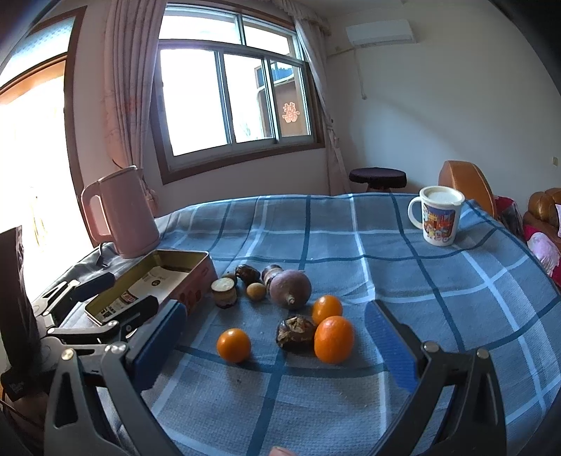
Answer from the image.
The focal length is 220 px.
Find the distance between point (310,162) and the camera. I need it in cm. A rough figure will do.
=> 221 cm
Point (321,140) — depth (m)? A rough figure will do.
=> 2.28 m
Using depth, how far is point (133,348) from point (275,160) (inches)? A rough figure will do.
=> 76 in
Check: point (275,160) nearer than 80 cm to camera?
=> no
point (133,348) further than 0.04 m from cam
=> yes
